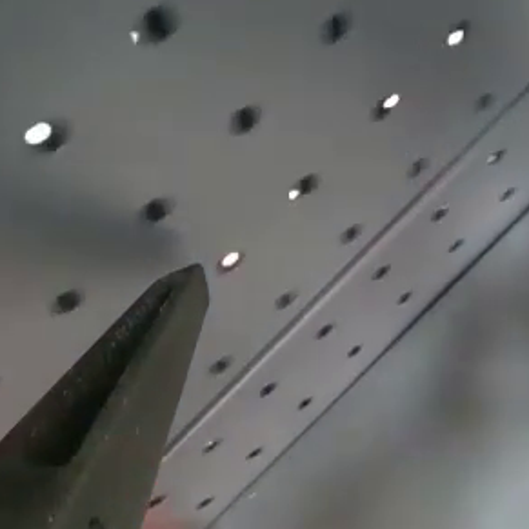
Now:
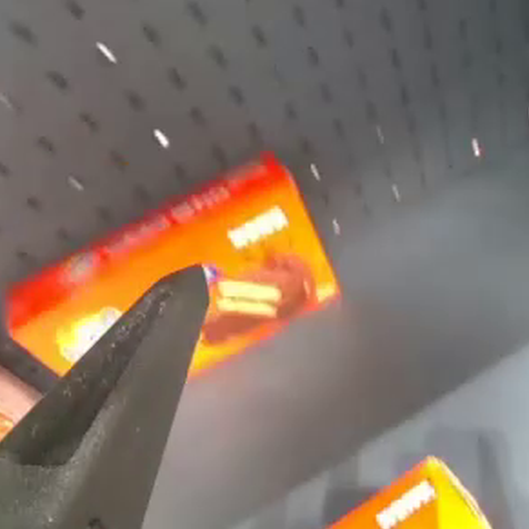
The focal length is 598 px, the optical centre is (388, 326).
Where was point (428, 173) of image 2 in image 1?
[355, 337]
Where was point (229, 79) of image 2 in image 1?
out of view
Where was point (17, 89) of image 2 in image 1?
out of view
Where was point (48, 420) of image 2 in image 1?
on the gripper
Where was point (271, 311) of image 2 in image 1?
out of view
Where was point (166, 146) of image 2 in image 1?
out of view
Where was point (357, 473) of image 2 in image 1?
out of view
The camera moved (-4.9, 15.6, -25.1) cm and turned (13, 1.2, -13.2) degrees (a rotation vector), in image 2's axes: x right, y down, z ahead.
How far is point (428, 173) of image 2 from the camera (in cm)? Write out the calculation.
In image 1: (355, 337)
Lens distortion: small
Without the rotation = (355, 337) rotated by (-13, -1.2, 13.2) degrees = (324, 465)
Disparity in y = 465 − 173 = 292 px
Pixels from centre = 465 − 326 = 139 px
Depth = (focal length × move down − pixels from centre × move ahead) ÷ disparity = (598 × 15.6 − 139 × (-25.1)) ÷ 292 = (9328.8 − (-3488.9)) ÷ 292 = 12817.7 ÷ 292 = 43.9 cm
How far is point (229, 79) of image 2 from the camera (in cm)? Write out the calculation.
In image 1: out of view, so can't triangulate
Estimated depth ≈ 32.6 cm
